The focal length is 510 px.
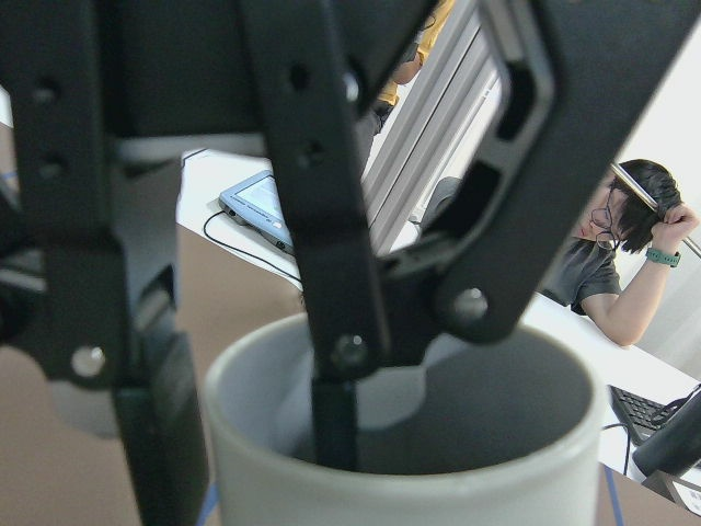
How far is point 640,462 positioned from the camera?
2.784ft

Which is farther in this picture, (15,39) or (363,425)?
(363,425)

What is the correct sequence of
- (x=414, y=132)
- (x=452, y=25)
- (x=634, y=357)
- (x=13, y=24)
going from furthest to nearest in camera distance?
(x=634, y=357)
(x=414, y=132)
(x=452, y=25)
(x=13, y=24)

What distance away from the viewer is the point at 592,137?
0.084m

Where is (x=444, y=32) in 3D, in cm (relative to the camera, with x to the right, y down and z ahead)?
(8.6, -21.3, 47.2)

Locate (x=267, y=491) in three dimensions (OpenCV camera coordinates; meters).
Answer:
(-0.015, 0.041, 0.089)

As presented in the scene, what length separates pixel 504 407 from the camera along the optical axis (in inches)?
5.44

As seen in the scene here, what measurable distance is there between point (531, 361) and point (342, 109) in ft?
0.279

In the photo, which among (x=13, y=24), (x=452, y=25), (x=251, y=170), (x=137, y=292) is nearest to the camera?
(x=13, y=24)

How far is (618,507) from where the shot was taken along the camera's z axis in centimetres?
58.1

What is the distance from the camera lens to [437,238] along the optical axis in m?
0.102

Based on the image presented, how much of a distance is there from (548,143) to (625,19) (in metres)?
0.021

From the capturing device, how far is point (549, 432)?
12.6 centimetres

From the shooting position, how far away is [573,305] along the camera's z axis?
135.9 cm

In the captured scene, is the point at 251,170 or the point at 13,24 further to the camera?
the point at 251,170

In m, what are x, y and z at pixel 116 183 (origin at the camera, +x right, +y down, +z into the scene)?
(-0.040, -0.013, 0.087)

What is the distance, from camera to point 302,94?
0.079 metres

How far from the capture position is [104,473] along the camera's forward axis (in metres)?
0.364

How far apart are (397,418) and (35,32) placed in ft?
0.305

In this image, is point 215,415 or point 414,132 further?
point 414,132

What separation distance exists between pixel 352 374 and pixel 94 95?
6.4 cm

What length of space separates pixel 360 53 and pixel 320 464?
80 millimetres

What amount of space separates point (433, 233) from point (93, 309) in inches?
2.60
